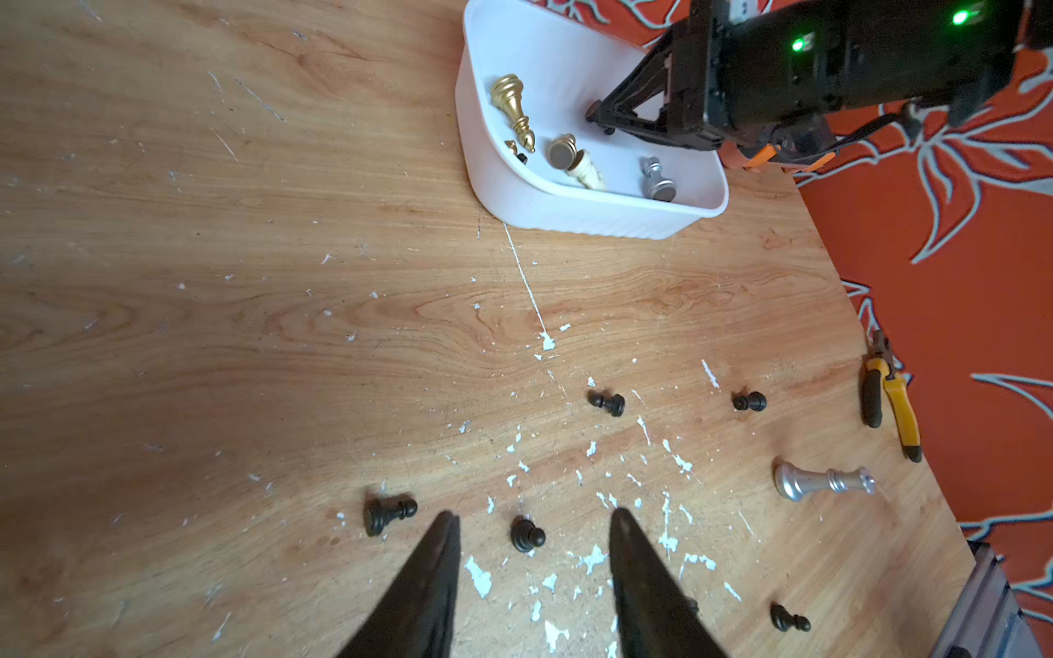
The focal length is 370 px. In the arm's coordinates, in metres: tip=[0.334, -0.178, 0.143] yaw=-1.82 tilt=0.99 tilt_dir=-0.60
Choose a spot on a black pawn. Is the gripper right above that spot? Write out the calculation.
Black pawn: pixel (528, 535)
Where the gripper would land: (421, 514)
Error right in the image ≈ 0.056 m
Error up in the image ≈ -0.010 m
Image right, in the arm's axes = (cos(yaw), sin(yaw)) = (cos(-1.82), sin(-1.82)) = (-0.247, -0.969)
Image up, in the arm's axes = (-sin(yaw), cos(yaw)) = (0.969, -0.247)
Move = error right × image right + error up × image up = 0.056 × (-0.247, -0.969) + (-0.010) × (0.969, -0.247) = (-0.024, -0.052) m
Goal = tip + move = (0.334, -0.178) + (-0.024, -0.052) = (0.310, -0.230) m
Distance to move = √((-0.024)² + (-0.052)²) = 0.057 m
Lined up (within 0.02 m)? 0.057 ≥ 0.02, so no
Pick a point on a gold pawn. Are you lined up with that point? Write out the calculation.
Gold pawn: pixel (506, 92)
Where the gripper would land: (421, 514)
Error right in the image ≈ 0.024 m
Error up in the image ≈ 0.294 m
Image right, in the arm's axes = (cos(yaw), sin(yaw)) = (cos(-1.82), sin(-1.82)) = (-0.247, -0.969)
Image up, in the arm's axes = (-sin(yaw), cos(yaw)) = (0.969, -0.247)
Move = error right × image right + error up × image up = 0.024 × (-0.247, -0.969) + 0.294 × (0.969, -0.247) = (0.279, -0.096) m
Goal = tip + move = (0.334, -0.178) + (0.279, -0.096) = (0.613, -0.274) m
Distance to move = √(0.279² + (-0.096)²) = 0.295 m
Lined up (within 0.02 m)? 0.295 ≥ 0.02, so no
